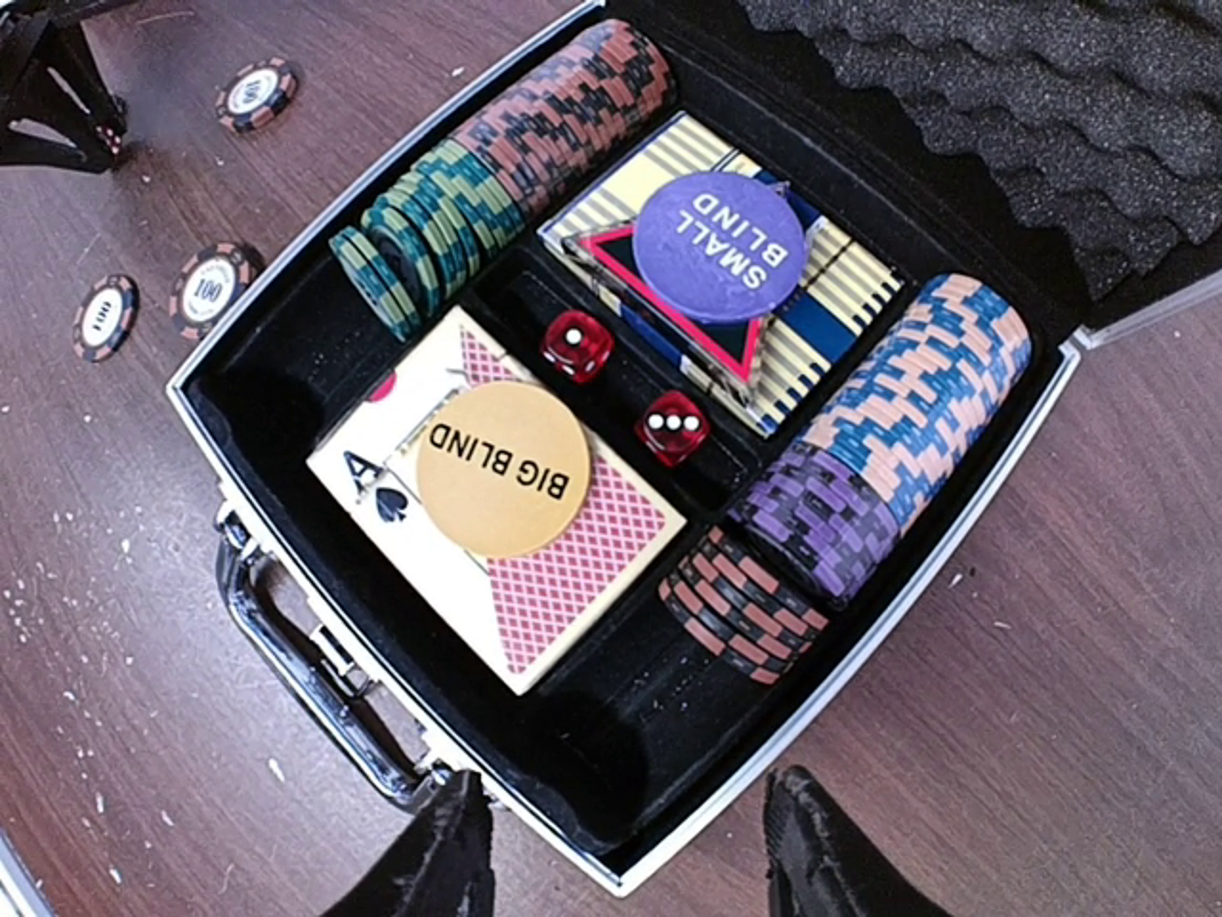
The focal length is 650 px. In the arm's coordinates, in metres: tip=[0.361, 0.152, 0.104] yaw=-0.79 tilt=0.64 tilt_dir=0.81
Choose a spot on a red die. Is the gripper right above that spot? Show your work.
Red die: pixel (673, 428)
Where the gripper would land: (638, 712)
Error right in the picture ≈ 0.011 m
Error up in the picture ≈ 0.079 m
Picture right, in the arm's axes = (cos(yaw), sin(yaw)) = (cos(-0.79), sin(-0.79)) = (0.704, -0.710)
Picture up, in the arm's axes = (-sin(yaw), cos(yaw)) = (0.710, 0.704)
Move = error right × picture right + error up × picture up = 0.011 × (0.704, -0.710) + 0.079 × (0.710, 0.704) = (0.064, 0.048) m
Goal = tip + move = (0.361, 0.152) + (0.064, 0.048) = (0.425, 0.200) m
Length of the move = √(0.064² + 0.048²) = 0.080 m
Lined up (within 0.02 m)? 0.080 ≥ 0.02, so no
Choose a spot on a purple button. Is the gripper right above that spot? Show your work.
Purple button: pixel (718, 239)
Where the gripper would land: (638, 712)
Error right in the picture ≈ 0.024 m
Error up in the picture ≈ 0.125 m
Picture right, in the arm's axes = (cos(yaw), sin(yaw)) = (cos(-0.79), sin(-0.79)) = (0.704, -0.710)
Picture up, in the arm's axes = (-sin(yaw), cos(yaw)) = (0.710, 0.704)
Move = error right × picture right + error up × picture up = 0.024 × (0.704, -0.710) + 0.125 × (0.710, 0.704) = (0.106, 0.071) m
Goal = tip + move = (0.361, 0.152) + (0.106, 0.071) = (0.467, 0.223) m
Length of the move = √(0.106² + 0.071²) = 0.128 m
Lined up (within 0.02 m)? 0.128 ≥ 0.02, so no
